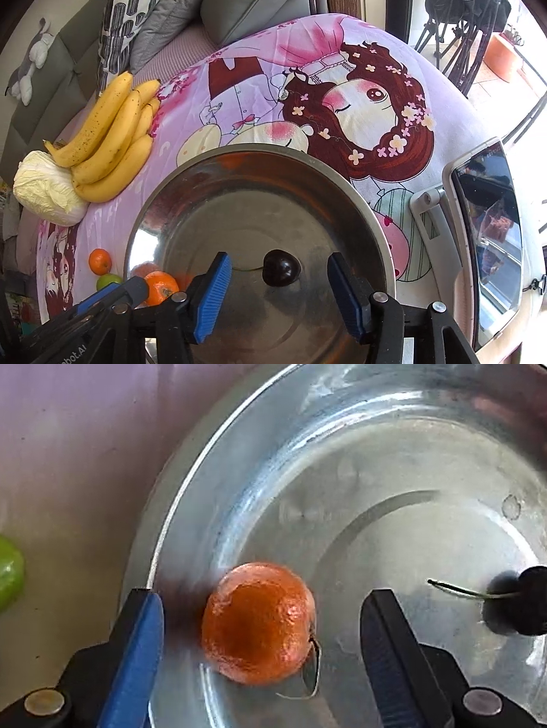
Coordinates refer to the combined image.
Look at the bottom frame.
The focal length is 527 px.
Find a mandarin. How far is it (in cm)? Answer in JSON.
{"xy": [256, 620], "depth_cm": 14.1}
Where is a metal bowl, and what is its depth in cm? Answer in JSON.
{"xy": [430, 385], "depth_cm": 19.7}
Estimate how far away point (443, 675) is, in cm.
8.8
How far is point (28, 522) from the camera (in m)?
0.16
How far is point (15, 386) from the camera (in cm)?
17.4
